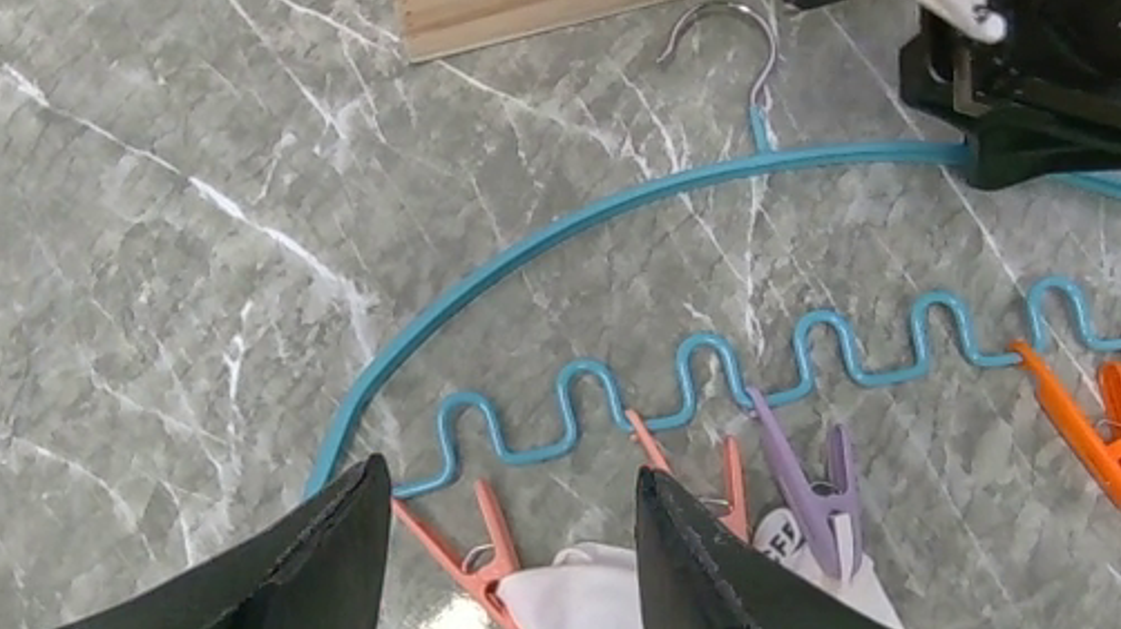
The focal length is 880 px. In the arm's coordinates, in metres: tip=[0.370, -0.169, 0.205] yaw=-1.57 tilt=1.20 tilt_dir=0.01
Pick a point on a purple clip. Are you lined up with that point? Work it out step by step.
Purple clip: pixel (825, 507)
Spot straight below the gripper: (544, 581)
Gap right in the image ≈ 0.103 m
Gap up in the image ≈ 0.027 m
Image right, in the arm's axes = (cos(yaw), sin(yaw)) = (cos(-1.57), sin(-1.57)) = (0.001, -1.000)
Image up, in the arm's axes = (-sin(yaw), cos(yaw)) = (1.000, 0.001)
Move = gap right × image right + gap up × image up = 0.103 × (0.001, -1.000) + 0.027 × (1.000, 0.001) = (0.027, -0.103) m
Goal = tip + move = (0.370, -0.169) + (0.027, -0.103) = (0.397, -0.272) m
Distance to move = √(0.027² + (-0.103)²) = 0.106 m
Lined up (within 0.02 m)? 0.106 ≥ 0.02, so no
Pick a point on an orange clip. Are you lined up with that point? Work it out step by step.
Orange clip: pixel (476, 581)
Spot straight below the gripper: (544, 581)
Gap right in the image ≈ -0.025 m
Gap up in the image ≈ 0.000 m
Image right, in the arm's axes = (cos(yaw), sin(yaw)) = (cos(-1.57), sin(-1.57)) = (0.001, -1.000)
Image up, in the arm's axes = (-sin(yaw), cos(yaw)) = (1.000, 0.001)
Move = gap right × image right + gap up × image up = -0.025 × (0.001, -1.000) + 0.000 × (1.000, 0.001) = (0.000, 0.025) m
Goal = tip + move = (0.370, -0.169) + (0.000, 0.025) = (0.370, -0.144) m
Distance to move = √(0.000² + 0.025²) = 0.025 m
Lined up (within 0.02 m)? 0.025 ≥ 0.02, so no
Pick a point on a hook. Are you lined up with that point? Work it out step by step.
Hook: pixel (744, 12)
Spot straight below the gripper: (544, 581)
Gap right in the image ≈ 0.089 m
Gap up in the image ≈ 0.257 m
Image right, in the arm's axes = (cos(yaw), sin(yaw)) = (cos(-1.57), sin(-1.57)) = (0.001, -1.000)
Image up, in the arm's axes = (-sin(yaw), cos(yaw)) = (1.000, 0.001)
Move = gap right × image right + gap up × image up = 0.089 × (0.001, -1.000) + 0.257 × (1.000, 0.001) = (0.257, -0.089) m
Goal = tip + move = (0.370, -0.169) + (0.257, -0.089) = (0.627, -0.258) m
Distance to move = √(0.257² + (-0.089)²) = 0.272 m
Lined up (within 0.02 m)? 0.272 ≥ 0.02, so no
